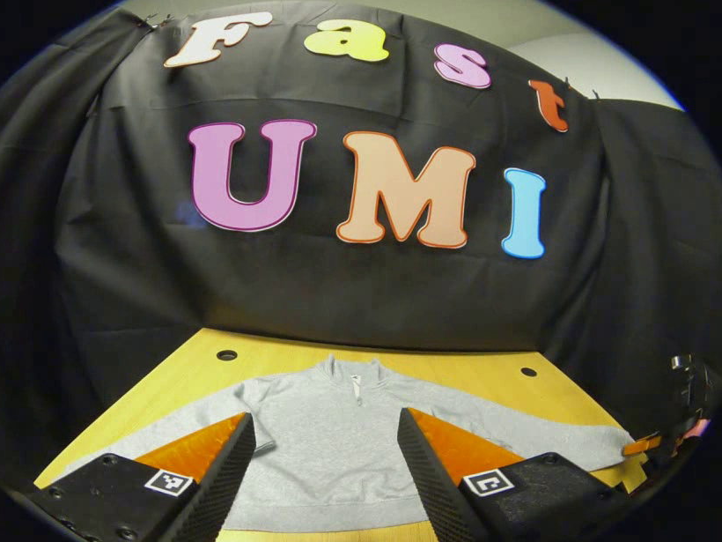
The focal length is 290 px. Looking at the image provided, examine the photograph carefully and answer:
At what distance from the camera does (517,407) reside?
463 millimetres

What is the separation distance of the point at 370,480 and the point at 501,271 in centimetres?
63.4

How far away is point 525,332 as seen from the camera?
74.8 cm

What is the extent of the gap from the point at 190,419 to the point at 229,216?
49.5 centimetres

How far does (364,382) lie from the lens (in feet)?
1.834

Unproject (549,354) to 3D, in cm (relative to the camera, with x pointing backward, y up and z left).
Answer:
(-77.7, -30.3, -66.7)

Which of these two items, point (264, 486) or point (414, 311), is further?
point (414, 311)

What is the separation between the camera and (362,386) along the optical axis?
543mm

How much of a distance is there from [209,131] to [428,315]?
749 mm

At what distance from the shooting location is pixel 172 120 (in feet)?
1.618

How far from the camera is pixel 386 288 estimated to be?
682 millimetres

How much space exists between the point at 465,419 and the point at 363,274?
0.427 m

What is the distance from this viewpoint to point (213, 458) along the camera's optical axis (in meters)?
0.075

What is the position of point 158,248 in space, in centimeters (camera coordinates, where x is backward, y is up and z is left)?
(-58.4, 7.7, 51.0)

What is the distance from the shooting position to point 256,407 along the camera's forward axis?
425 millimetres

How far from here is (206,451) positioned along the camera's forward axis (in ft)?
0.260

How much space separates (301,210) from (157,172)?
1.294 ft

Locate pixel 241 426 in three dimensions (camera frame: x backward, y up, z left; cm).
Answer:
(-10.8, -8.5, 5.6)

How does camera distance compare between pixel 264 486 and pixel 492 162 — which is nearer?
pixel 264 486

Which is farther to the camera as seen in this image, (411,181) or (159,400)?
(411,181)

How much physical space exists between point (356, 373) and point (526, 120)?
0.923 metres

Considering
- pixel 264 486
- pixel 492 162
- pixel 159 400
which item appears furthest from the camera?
pixel 492 162

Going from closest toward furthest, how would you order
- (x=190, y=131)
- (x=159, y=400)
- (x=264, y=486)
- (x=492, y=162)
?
1. (x=264, y=486)
2. (x=159, y=400)
3. (x=190, y=131)
4. (x=492, y=162)
